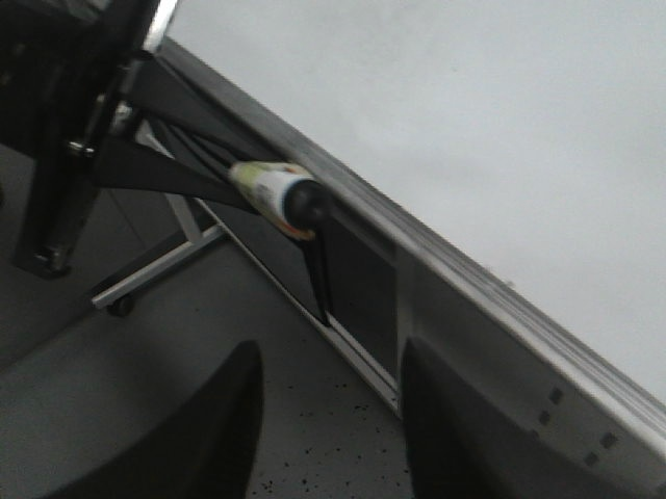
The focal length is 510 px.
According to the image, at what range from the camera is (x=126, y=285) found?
1290mm

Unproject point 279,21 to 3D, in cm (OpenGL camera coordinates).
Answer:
(-4.3, 16.1, -38.0)

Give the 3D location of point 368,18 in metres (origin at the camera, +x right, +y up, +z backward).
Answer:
(0.020, 0.142, -0.330)

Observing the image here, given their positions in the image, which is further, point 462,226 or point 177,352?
point 177,352

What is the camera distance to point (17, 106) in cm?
20.1

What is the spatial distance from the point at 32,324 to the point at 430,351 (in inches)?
55.43

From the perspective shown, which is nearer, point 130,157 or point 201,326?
point 130,157

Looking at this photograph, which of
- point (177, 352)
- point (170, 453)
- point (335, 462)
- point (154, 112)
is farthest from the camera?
point (177, 352)

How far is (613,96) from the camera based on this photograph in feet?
0.796

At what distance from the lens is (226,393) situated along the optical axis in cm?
8.6

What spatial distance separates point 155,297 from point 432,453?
136.9 centimetres

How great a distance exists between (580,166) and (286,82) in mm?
212

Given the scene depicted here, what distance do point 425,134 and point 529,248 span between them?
0.297 ft

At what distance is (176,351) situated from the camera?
126.1 cm

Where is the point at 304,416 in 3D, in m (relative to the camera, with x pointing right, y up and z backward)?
(-0.073, -0.394, -1.133)

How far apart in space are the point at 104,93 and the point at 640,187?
23.8cm

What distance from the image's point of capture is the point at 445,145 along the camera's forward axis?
29.2 cm

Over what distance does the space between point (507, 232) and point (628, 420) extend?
0.101 meters

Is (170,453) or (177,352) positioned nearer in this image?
(170,453)

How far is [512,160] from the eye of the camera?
0.269m

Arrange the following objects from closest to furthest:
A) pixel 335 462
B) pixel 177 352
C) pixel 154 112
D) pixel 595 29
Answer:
pixel 154 112, pixel 595 29, pixel 335 462, pixel 177 352

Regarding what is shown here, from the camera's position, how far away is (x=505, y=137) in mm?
272

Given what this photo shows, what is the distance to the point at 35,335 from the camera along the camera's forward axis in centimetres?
128.2
